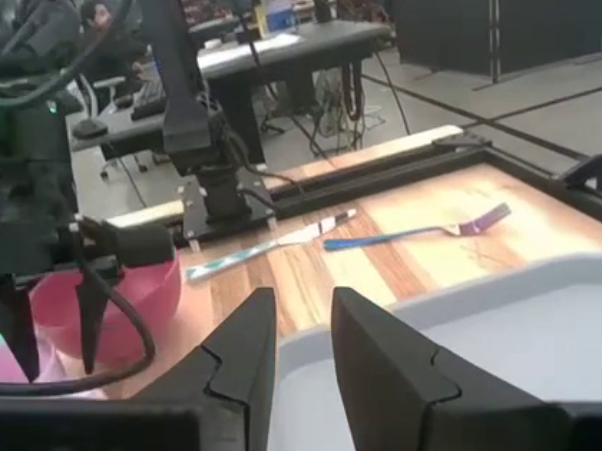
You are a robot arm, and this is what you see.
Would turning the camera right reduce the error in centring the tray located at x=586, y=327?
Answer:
Yes.
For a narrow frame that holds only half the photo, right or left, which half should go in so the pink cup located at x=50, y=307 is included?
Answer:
Left.
